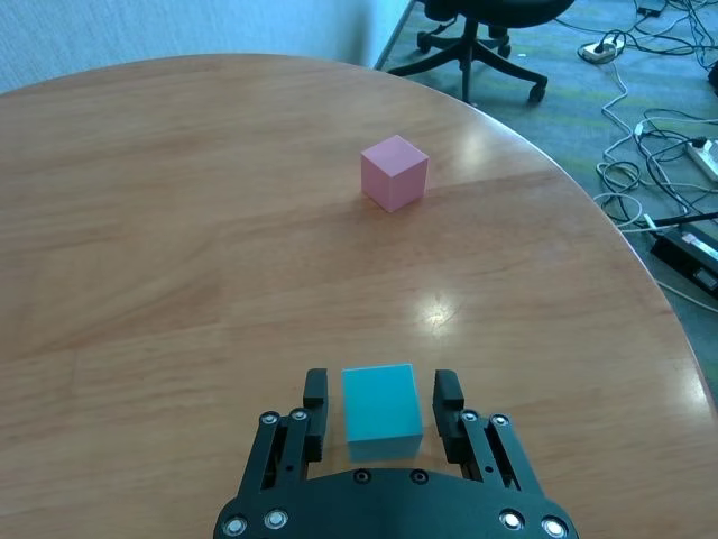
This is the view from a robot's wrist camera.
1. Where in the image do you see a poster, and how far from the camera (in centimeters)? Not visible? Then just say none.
none
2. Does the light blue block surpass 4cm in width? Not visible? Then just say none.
No.
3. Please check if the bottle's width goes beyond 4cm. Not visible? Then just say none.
none
